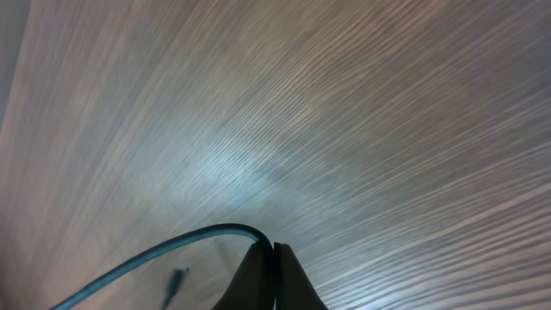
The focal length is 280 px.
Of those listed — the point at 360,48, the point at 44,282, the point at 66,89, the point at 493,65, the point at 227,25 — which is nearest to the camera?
the point at 493,65

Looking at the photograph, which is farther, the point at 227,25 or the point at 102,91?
the point at 102,91

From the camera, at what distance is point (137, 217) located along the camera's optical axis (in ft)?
1.20

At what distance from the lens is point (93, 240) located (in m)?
0.43

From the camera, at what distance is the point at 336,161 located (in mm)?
222

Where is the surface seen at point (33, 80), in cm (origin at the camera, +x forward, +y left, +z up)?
(42.3, 36.6, 11.3)

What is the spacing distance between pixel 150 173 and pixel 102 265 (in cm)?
22.0

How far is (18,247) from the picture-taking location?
59.5 cm

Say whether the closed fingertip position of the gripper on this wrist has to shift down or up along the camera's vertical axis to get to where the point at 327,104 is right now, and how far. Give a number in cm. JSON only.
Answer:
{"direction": "up", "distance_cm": 7.3}

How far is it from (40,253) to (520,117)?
2.460ft

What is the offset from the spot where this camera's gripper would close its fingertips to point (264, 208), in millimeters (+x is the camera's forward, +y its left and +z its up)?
(169, 7, -16)

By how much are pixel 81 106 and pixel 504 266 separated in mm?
476

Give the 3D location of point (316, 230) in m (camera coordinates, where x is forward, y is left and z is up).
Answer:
(0.242, -0.038, -0.066)

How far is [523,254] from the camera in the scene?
6.90 inches

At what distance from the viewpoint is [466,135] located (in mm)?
177

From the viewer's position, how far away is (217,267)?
311 mm

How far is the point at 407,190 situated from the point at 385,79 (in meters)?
0.08

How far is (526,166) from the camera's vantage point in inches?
6.53

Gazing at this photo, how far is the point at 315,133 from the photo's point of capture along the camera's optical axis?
0.23 meters

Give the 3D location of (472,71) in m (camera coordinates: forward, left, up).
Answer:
(0.169, -0.122, 0.050)

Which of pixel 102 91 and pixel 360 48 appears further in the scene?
pixel 102 91

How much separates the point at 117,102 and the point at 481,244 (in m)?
0.38

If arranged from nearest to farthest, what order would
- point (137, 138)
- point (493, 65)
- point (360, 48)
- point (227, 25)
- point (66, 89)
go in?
point (493, 65), point (360, 48), point (227, 25), point (137, 138), point (66, 89)

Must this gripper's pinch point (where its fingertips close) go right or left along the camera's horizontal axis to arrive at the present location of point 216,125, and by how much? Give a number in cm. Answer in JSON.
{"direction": "left", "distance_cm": 5.4}

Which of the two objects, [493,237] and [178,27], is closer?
[493,237]

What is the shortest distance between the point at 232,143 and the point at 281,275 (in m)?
0.20

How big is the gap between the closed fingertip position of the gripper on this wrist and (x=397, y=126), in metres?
0.14
